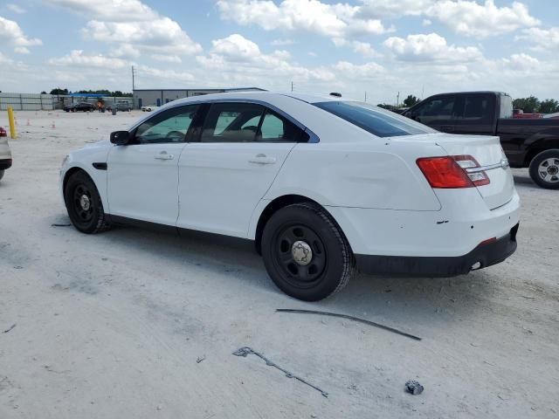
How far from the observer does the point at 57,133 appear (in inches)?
851

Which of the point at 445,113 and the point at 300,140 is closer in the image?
the point at 300,140

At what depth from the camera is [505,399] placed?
250 cm

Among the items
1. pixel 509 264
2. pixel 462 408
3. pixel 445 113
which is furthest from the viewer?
pixel 445 113

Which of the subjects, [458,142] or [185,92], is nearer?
[458,142]

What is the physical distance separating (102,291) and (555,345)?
333 cm

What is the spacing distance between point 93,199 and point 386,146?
3518 mm

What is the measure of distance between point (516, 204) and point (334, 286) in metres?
1.56

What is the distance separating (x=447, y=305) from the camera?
3.66 meters

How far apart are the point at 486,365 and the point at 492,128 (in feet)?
25.1

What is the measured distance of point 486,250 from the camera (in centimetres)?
320

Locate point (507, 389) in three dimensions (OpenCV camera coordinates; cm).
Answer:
(124, 99, 258)

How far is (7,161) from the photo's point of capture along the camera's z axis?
8.27 metres

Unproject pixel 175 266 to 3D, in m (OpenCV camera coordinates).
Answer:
(-0.99, 0.54, 4.46)

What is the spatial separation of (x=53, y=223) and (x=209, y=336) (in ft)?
12.4

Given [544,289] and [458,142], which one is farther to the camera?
[544,289]

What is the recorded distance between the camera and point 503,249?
336 centimetres

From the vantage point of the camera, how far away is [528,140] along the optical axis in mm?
8945

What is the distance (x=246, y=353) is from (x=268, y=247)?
103cm

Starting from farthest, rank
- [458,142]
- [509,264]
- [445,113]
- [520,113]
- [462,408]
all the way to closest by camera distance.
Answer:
[520,113], [445,113], [509,264], [458,142], [462,408]

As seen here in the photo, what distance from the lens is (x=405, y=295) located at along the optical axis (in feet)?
12.6

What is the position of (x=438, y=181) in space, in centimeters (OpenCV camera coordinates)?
(102, -18, 304)

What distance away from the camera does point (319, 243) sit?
11.5 ft
